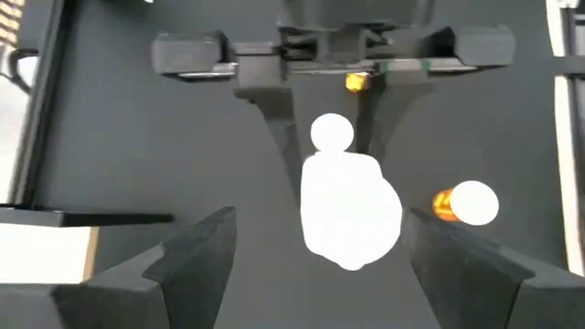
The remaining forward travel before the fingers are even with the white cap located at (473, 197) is 18.5 cm.
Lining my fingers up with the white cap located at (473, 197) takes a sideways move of 17.9 cm to the right.
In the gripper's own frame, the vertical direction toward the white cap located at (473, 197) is down.
